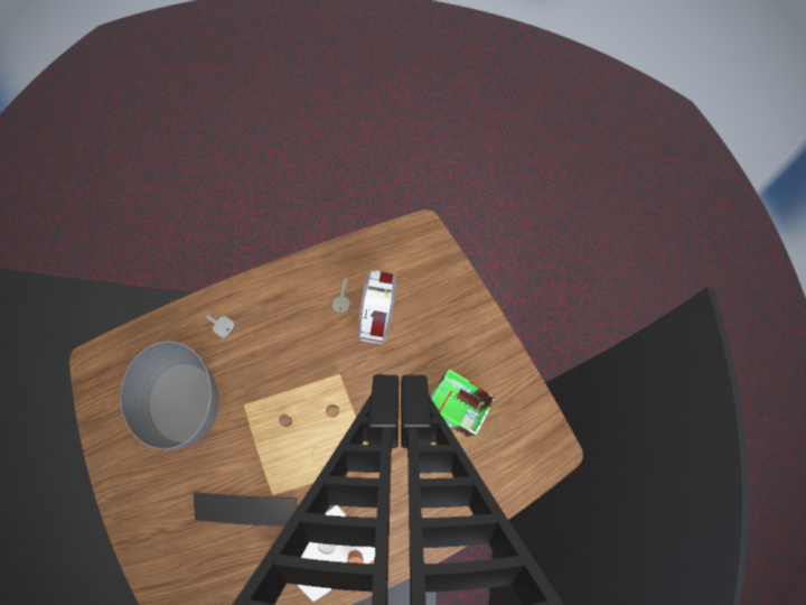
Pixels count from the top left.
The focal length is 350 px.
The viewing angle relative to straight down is 27°.
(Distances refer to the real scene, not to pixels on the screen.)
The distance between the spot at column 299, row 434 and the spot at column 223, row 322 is 182 millimeters.
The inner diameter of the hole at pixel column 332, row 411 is 16 millimeters.
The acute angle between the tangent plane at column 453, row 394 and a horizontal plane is 0°.
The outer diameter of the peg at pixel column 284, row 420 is 13 millimeters.
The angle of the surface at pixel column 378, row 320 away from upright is 44°.
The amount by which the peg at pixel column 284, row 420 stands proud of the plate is 12 millimeters.
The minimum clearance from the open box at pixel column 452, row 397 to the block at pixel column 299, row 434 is 78 millimeters.
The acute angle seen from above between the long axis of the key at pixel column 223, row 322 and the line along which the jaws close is 26°.
